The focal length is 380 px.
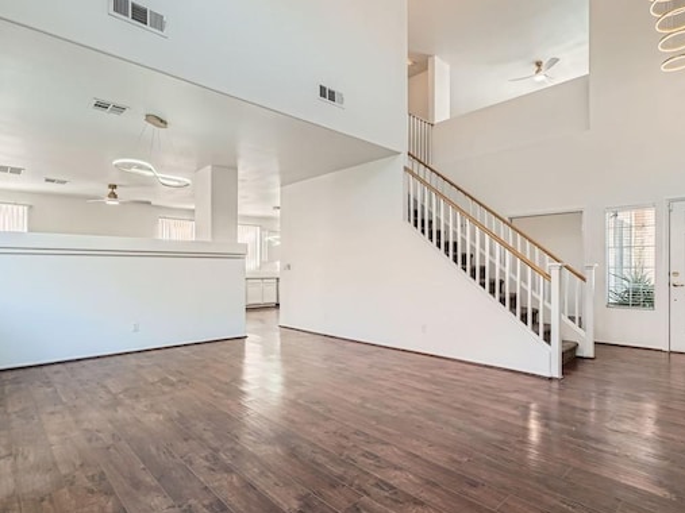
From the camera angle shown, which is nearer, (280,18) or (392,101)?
(280,18)

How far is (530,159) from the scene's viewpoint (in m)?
6.20

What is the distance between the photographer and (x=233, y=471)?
2.29 m

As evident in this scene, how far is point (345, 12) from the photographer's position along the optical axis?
5210mm

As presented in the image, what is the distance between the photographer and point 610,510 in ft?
5.64

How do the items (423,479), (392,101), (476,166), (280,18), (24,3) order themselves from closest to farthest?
1. (423,479)
2. (24,3)
3. (280,18)
4. (392,101)
5. (476,166)

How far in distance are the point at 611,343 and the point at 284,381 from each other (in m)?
4.88

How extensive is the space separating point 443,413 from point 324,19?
488 centimetres

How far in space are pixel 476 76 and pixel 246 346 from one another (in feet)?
27.5

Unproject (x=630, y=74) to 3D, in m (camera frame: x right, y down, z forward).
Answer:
(4.27, -2.69, 5.26)

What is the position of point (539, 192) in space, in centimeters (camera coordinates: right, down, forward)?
(333, -108, 607)

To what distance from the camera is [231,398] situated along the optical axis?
11.8ft

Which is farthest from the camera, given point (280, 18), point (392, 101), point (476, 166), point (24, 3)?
point (476, 166)

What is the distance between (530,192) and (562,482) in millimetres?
5215

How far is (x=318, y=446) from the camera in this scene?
257 centimetres

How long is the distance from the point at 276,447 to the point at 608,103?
6440 millimetres

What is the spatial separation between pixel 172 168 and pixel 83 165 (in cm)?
143

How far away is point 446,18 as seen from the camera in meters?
7.36

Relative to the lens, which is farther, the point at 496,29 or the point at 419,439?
the point at 496,29

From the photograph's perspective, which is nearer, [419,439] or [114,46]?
[419,439]

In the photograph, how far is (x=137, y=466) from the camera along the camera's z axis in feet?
7.94

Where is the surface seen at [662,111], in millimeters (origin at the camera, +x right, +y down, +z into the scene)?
(4509, -2042, 4944)

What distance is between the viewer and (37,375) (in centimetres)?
465
